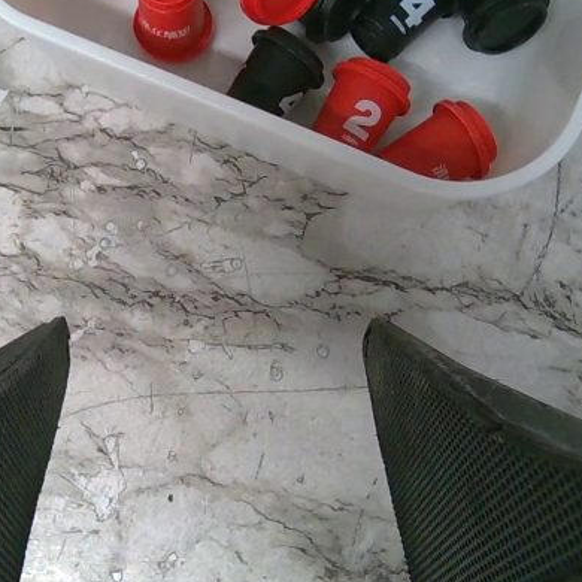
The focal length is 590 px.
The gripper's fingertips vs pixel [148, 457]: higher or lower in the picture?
higher

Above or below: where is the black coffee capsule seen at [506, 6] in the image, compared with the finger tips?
above

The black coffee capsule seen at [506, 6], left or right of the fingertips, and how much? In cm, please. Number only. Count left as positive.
-12.2

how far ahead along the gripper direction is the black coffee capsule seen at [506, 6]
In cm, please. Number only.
15.6

